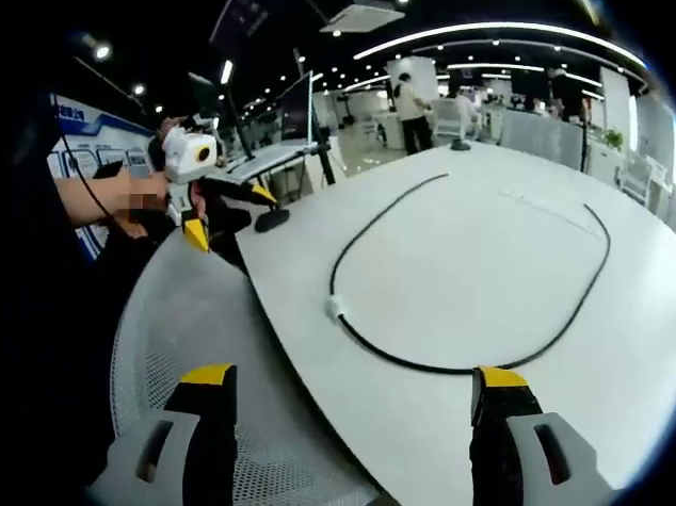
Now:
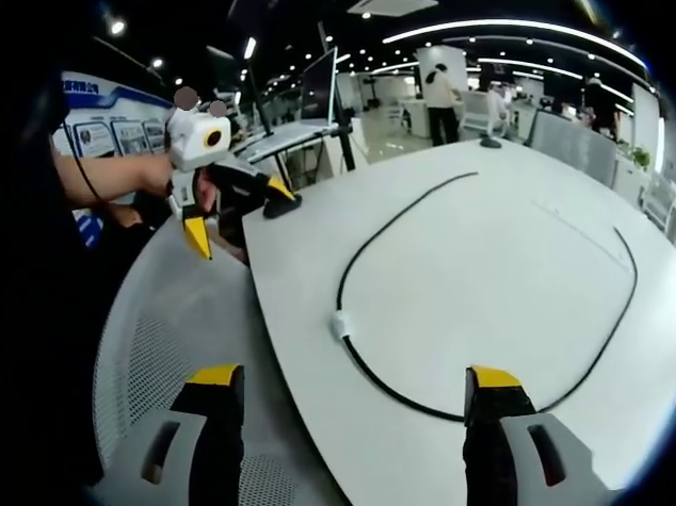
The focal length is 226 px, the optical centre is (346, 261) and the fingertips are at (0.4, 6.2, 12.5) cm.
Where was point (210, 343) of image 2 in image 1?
[218, 341]
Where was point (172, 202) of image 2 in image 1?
[171, 210]
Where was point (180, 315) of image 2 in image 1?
[189, 318]
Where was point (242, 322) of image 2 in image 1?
[246, 323]
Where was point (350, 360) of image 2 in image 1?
[345, 334]
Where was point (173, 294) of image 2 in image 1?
[180, 301]
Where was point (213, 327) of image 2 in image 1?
[220, 330]
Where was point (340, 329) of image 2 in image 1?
[335, 309]
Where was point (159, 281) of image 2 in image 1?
[166, 290]
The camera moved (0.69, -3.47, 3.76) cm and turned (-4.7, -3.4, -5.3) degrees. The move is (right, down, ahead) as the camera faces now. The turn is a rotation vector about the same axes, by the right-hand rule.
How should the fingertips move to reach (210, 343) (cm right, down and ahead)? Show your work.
Same point in image 1: (218, 341)
Lens distortion: too large to triangulate
Depth ≈ 22.3 cm
Right of the camera ≈ -16.3 cm
Down from the camera ≈ 9.9 cm
From the fingertips = (right, down, depth) − fingertips = (-16.3, 9.9, 22.3) − (0.4, 6.2, 12.5) = (-16.7, 3.7, 9.8) cm
Between the fingers? no
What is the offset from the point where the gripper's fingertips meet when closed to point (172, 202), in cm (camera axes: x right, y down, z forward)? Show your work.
Same point in image 1: (171, 210)
Lens distortion: too large to triangulate
Depth ≈ 19.7 cm
Right of the camera ≈ -20.0 cm
Down from the camera ≈ -6.7 cm
From the fingertips = (right, down, depth) − fingertips = (-20.0, -6.7, 19.7) − (0.4, 6.2, 12.5) = (-20.4, -12.9, 7.2) cm
Between the fingers? no
